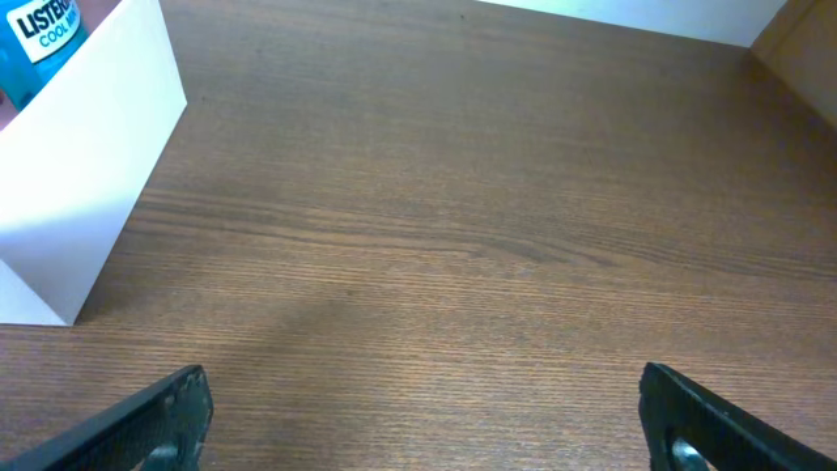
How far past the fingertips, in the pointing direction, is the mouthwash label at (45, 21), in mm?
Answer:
162 mm
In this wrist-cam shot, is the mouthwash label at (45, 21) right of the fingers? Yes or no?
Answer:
no
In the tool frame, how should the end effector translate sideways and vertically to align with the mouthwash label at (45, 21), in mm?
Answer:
185 mm to the left and 80 mm up
